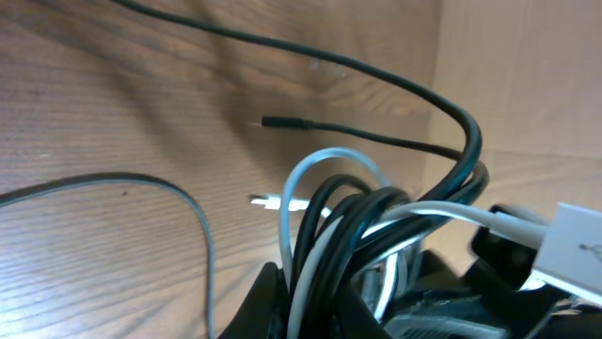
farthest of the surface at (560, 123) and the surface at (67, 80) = surface at (560, 123)
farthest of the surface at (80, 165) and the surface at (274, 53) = surface at (274, 53)
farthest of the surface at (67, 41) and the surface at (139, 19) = surface at (139, 19)
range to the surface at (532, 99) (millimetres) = 670
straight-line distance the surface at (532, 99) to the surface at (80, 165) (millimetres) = 821
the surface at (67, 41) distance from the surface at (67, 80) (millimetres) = 22
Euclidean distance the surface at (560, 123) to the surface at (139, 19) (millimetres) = 794
